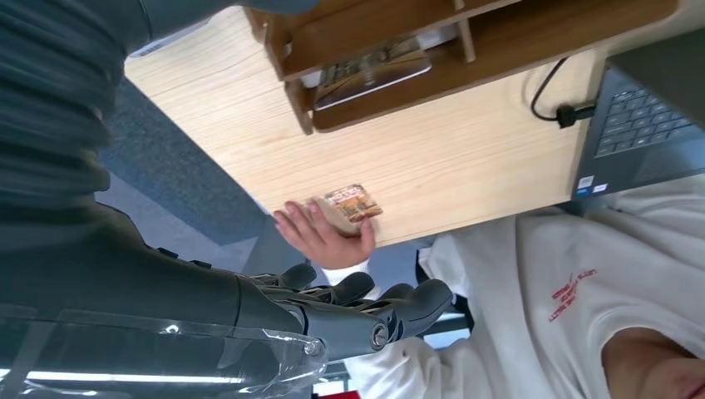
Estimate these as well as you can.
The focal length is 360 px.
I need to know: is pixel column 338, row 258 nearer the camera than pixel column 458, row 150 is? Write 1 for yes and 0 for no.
0
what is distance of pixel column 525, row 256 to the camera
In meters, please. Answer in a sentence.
Along the camera's viewing axis, pixel column 525, row 256 is 0.609 m out.
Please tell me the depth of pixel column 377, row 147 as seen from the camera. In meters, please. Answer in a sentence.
Pixel column 377, row 147 appears at a camera distance of 0.429 m.
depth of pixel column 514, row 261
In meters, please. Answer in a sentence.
The range from the camera to pixel column 514, row 261 is 0.619 m.
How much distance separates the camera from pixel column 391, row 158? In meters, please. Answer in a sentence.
The camera's distance to pixel column 391, row 158 comes out to 0.445 m.
